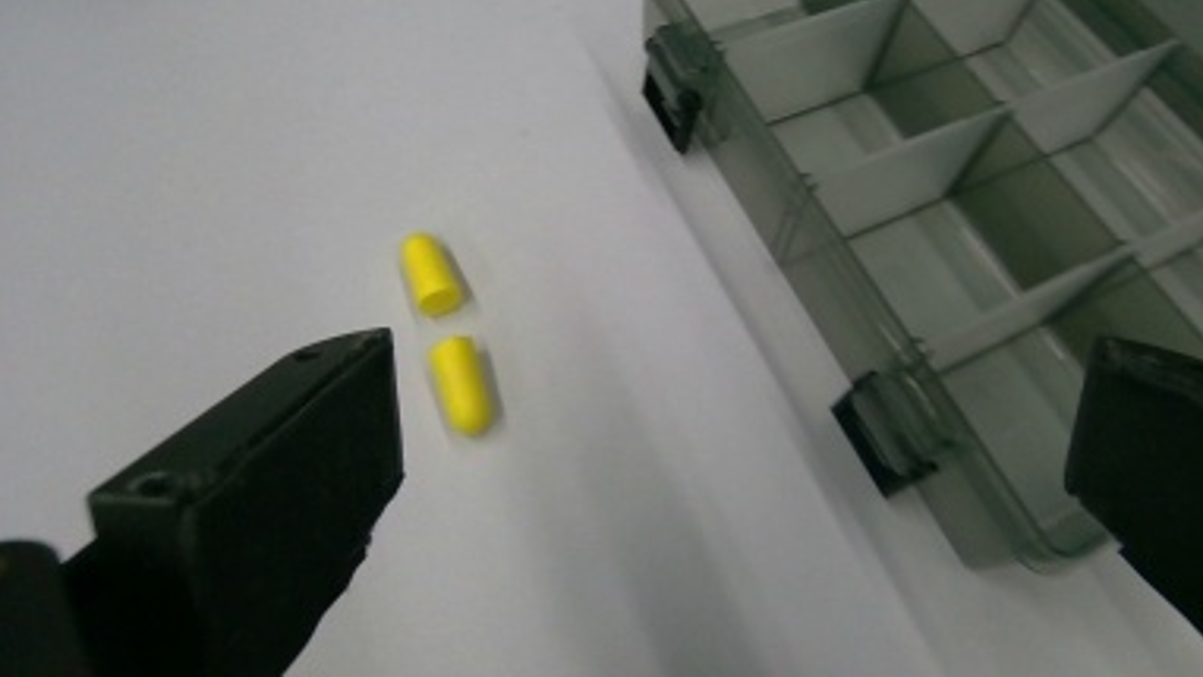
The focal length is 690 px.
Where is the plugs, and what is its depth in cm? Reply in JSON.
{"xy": [433, 272], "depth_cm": 18.7}
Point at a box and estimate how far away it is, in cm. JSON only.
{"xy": [785, 259], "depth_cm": 19.7}
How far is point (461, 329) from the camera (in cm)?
19.3
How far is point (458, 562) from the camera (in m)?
0.166
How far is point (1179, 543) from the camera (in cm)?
7.4
